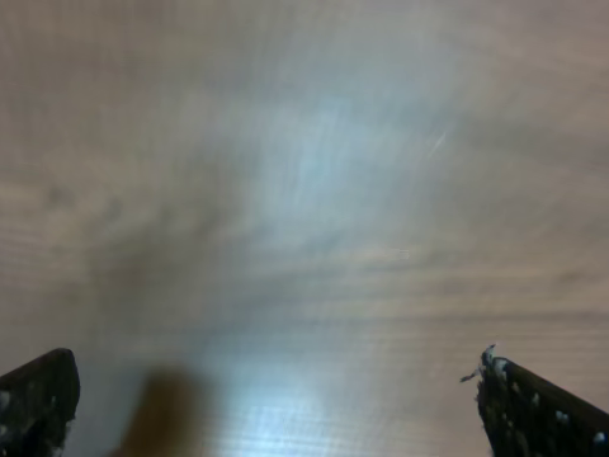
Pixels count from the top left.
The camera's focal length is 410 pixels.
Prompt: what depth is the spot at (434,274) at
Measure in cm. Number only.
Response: 27.9

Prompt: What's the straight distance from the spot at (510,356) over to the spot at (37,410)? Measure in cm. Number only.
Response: 29.7

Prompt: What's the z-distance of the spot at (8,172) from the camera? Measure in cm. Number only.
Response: 23.6

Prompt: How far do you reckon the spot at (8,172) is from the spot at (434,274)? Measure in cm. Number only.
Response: 27.5

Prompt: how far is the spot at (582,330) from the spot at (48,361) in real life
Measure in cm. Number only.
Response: 33.4

